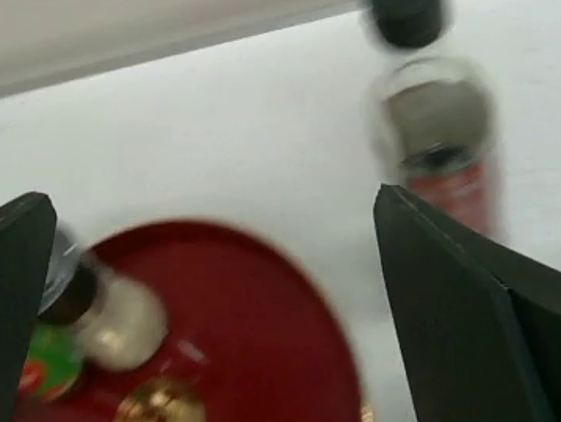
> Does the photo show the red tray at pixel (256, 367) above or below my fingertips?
In the photo, the red tray at pixel (256, 367) is below the fingertips.
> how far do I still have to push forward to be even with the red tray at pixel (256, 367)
6.2 cm or so.
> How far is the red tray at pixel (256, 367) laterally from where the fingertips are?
Around 2.1 cm to the right.
